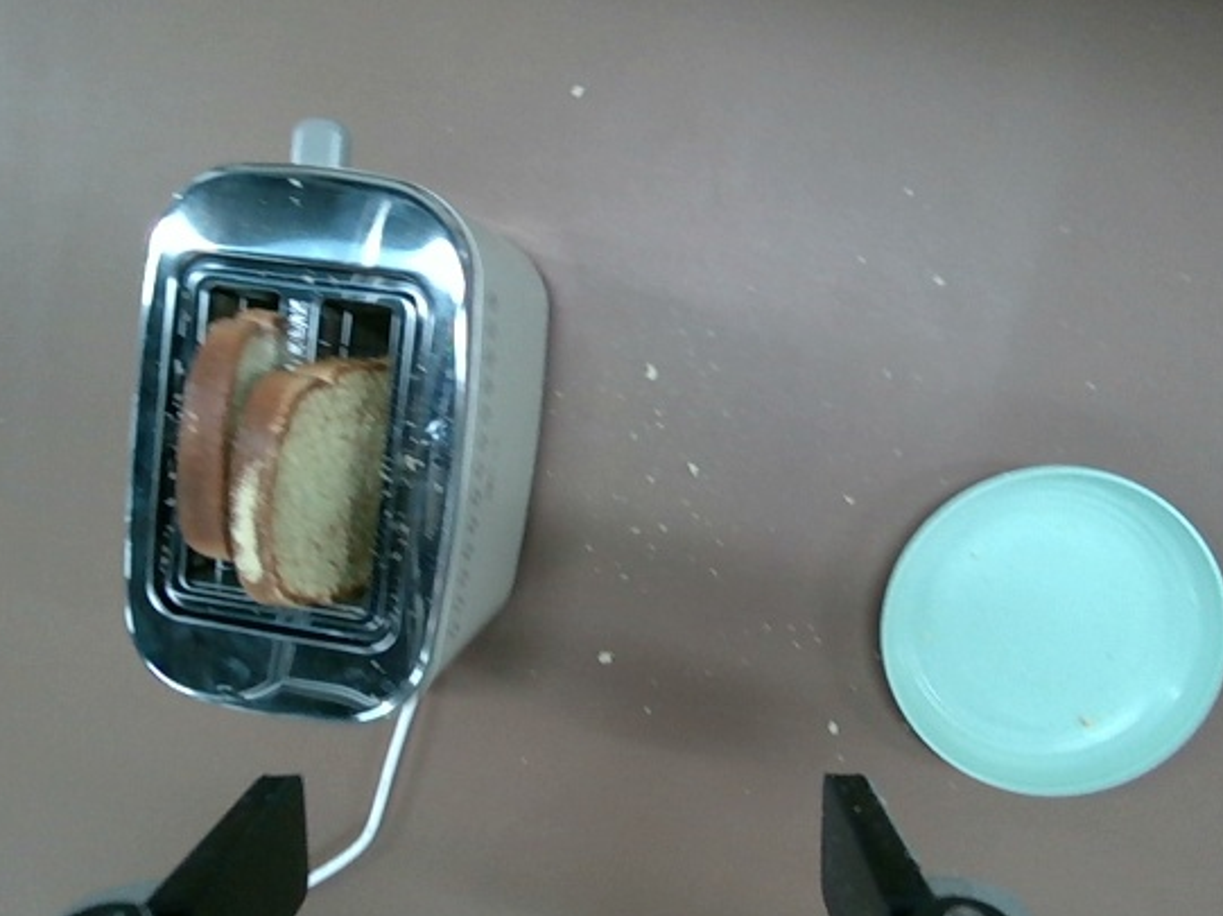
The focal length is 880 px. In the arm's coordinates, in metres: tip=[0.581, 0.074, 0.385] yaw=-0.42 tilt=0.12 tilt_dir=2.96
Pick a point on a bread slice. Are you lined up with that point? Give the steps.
Bread slice: pixel (310, 439)
Where the gripper would land: (680, 488)
Offset right in the image ~ -0.140 m
Offset up in the image ~ 0.051 m
Image right, in the arm's axes = (cos(yaw), sin(yaw)) = (cos(-0.42), sin(-0.42)) = (0.913, -0.408)
Image up, in the arm's axes = (-sin(yaw), cos(yaw)) = (0.408, 0.913)
Move = offset right * image right + offset up * image up = -0.140 * (0.913, -0.408) + 0.051 * (0.408, 0.913) = (-0.107, 0.104) m
New position = tip + move = (0.581, 0.074) + (-0.107, 0.104) = (0.474, 0.178) m
Length of the move = sqrt((-0.107)**2 + 0.104**2) = 0.149 m
Lined up (within 0.02 m)? 0.149 >= 0.02, so no
